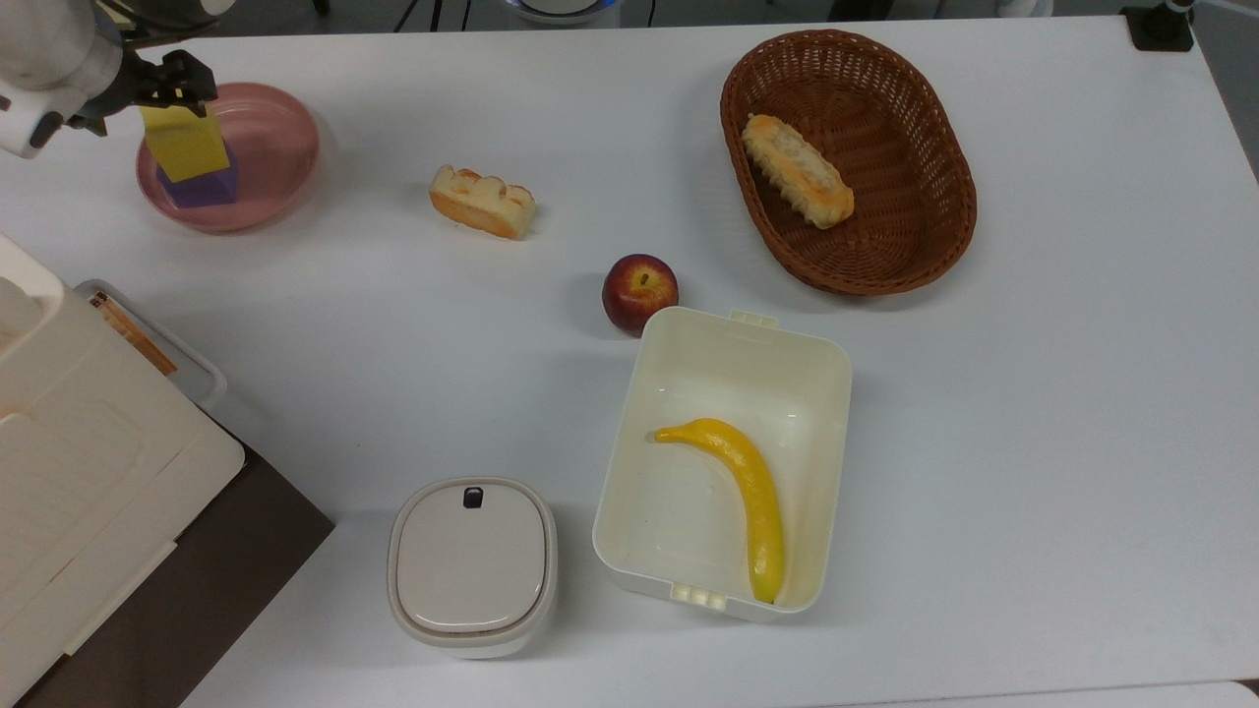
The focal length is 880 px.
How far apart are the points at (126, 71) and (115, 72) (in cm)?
1.5
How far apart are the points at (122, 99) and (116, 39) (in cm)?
6.1
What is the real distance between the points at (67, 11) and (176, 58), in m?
0.152
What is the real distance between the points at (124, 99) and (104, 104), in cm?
1.6
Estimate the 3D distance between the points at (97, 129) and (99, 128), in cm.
0.4
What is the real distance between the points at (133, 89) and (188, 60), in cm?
5.8
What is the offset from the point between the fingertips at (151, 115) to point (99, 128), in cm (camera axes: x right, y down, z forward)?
-3.8, 1.7, -1.9
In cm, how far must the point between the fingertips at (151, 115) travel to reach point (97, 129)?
4.8
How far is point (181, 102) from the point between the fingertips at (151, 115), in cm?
6.8
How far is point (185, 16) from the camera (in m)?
0.591
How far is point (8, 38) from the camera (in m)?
0.558
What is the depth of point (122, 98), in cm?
71.3
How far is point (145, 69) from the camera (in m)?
0.736
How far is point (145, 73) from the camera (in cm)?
73.6
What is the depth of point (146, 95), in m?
0.761
